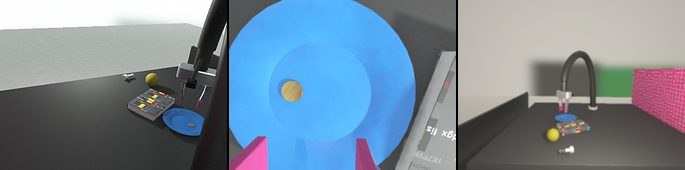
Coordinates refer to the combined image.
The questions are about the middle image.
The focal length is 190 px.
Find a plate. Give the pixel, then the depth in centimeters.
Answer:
[333, 78], 17.1 centimeters

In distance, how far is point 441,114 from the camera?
0.158 m

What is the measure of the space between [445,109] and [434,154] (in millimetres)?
40

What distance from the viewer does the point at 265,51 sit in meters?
0.159

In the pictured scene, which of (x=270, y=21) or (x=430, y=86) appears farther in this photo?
(x=430, y=86)

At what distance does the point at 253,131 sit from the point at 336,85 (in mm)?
87

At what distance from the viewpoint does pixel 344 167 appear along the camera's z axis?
17.6 centimetres

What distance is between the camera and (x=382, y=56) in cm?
16.2

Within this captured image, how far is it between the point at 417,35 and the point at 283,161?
0.556 feet

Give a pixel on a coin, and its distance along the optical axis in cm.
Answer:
[291,91], 16.9 cm

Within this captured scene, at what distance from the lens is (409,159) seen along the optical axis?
173 millimetres

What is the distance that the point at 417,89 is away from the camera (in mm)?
180

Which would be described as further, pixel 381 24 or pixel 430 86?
pixel 430 86

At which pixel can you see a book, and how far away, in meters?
(450,117), 0.159 meters

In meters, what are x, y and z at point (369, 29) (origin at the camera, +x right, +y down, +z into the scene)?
(0.023, -0.046, 0.157)

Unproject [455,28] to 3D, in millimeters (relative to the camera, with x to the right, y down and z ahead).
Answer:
(102, -51, 172)

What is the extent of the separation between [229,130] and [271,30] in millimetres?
106

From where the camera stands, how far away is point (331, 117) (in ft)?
0.580

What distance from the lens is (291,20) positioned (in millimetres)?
154
